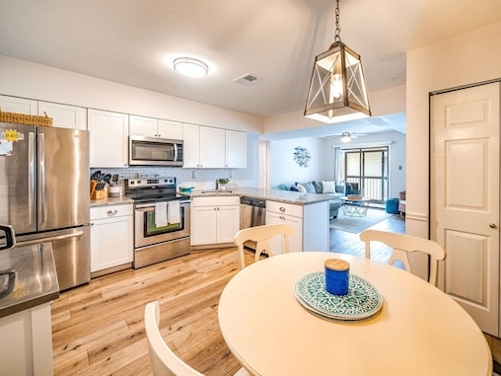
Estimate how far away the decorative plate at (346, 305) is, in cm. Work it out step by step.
Edges: (294, 292), (383, 300)
Actual size ≈ 37.5 cm
Size in pixels = √((383 − 294)² + (300 − 292)²) = 89 px
Focal length ≈ 230 px
Depth = focal length × actual size / size in pixels = 230 × 37.5 / 89 = 96.9 cm
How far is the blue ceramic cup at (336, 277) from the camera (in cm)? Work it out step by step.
Edges: (336, 258), (336, 295)
Actual size ≈ 16.5 cm
Size in pixels = 295 − 258 = 37 px
Depth = focal length × actual size / size in pixels = 230 × 16.5 / 37 = 102.6 cm
